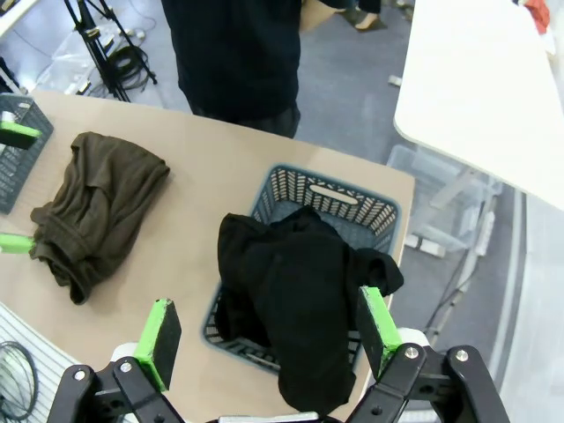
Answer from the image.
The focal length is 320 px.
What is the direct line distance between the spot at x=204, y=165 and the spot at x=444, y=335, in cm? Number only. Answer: 136.3
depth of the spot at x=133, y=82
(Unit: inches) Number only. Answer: 74.2
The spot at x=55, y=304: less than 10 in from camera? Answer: nope
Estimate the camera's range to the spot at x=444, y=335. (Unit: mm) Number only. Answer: 1352
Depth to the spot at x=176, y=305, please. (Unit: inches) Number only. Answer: 21.9
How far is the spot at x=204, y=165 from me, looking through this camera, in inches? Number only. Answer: 25.8
